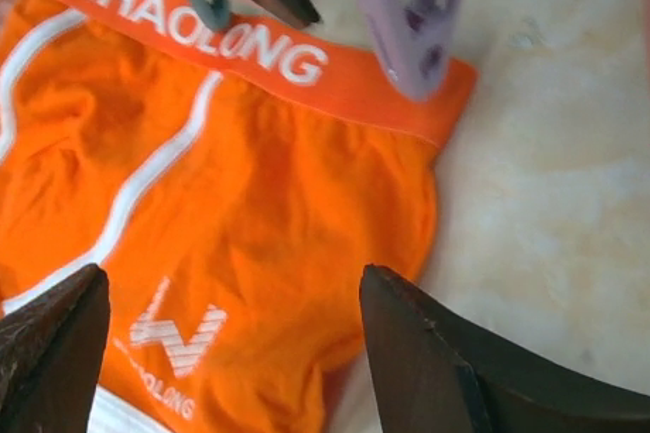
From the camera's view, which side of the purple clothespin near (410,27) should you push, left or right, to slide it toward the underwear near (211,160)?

right

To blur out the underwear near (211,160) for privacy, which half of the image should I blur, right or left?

left

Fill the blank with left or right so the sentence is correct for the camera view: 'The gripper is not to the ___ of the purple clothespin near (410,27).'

right

